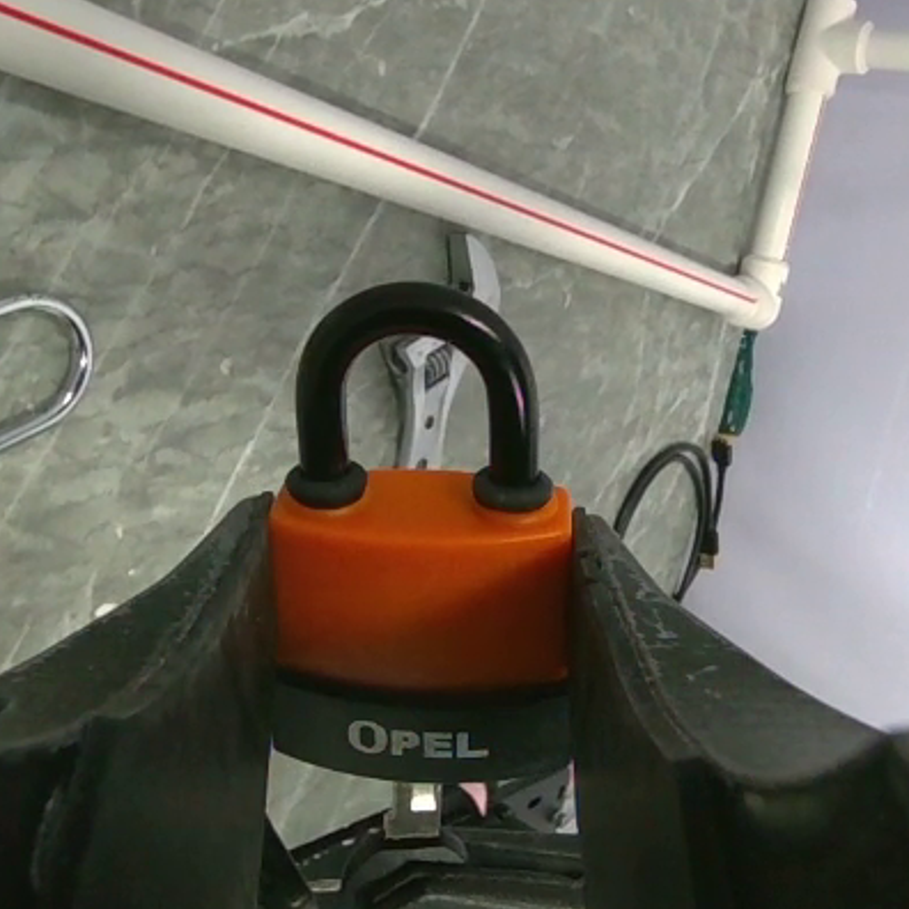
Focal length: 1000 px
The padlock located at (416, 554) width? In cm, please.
Approximately 4.0cm.

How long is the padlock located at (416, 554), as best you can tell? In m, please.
close to 0.069m

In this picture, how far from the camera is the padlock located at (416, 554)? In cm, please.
The padlock located at (416, 554) sits about 13.0cm away.

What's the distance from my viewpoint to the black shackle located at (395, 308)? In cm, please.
The black shackle located at (395, 308) sits about 12.3cm away.

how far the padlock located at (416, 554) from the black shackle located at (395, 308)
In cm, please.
It's about 3.2cm.

